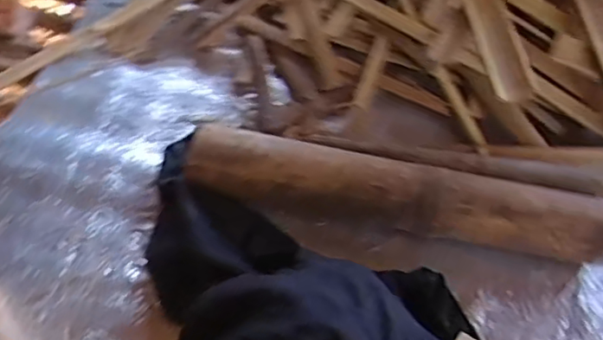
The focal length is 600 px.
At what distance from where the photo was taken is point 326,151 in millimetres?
756

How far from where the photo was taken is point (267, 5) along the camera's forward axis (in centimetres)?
100.4

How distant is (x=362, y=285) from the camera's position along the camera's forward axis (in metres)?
0.600

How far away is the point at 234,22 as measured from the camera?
1013 millimetres

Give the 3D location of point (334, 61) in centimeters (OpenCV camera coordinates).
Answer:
(5.3, -17.4, 96.5)

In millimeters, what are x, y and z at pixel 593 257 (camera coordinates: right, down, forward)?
(361, 108, 727)

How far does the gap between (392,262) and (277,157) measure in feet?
0.648

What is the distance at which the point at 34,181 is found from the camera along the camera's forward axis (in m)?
0.796

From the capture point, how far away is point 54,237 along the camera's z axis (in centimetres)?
76.0

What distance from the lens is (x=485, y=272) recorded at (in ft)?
2.431

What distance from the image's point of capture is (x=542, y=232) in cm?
71.2

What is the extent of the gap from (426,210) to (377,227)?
0.230 ft

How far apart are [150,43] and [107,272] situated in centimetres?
45.8

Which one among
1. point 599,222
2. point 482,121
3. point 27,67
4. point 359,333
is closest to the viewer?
point 359,333

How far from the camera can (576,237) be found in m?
0.709

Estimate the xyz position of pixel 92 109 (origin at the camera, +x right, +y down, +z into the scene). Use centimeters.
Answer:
(-31.3, -9.1, 90.4)

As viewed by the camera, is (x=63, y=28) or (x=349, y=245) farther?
(x=63, y=28)

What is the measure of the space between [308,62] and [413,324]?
50.4 centimetres

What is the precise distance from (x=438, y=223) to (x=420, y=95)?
0.866 feet

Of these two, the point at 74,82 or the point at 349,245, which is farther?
the point at 74,82

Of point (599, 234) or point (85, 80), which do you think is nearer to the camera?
point (599, 234)

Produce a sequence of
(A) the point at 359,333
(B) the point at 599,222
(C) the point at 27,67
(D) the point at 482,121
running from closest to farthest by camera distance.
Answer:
1. (A) the point at 359,333
2. (B) the point at 599,222
3. (D) the point at 482,121
4. (C) the point at 27,67

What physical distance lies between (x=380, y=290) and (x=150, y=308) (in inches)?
10.93
